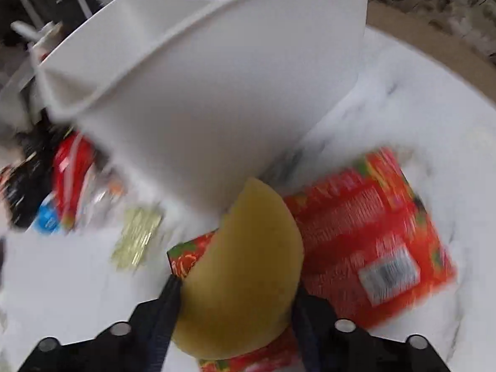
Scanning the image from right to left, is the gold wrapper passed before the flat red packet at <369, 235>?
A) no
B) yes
A
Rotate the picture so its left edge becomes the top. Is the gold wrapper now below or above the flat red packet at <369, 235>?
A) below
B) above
B
